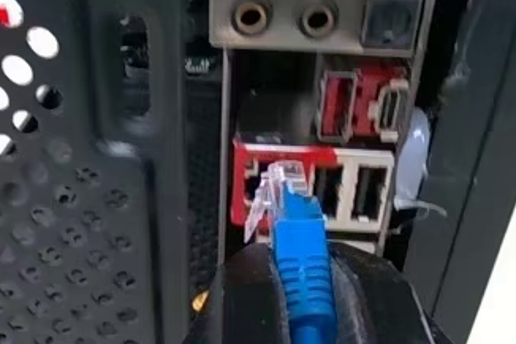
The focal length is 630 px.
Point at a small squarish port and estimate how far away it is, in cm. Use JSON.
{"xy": [364, 211], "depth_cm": 12.6}
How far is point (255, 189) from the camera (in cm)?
12.4
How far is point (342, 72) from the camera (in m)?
0.115
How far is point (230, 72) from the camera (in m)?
0.116
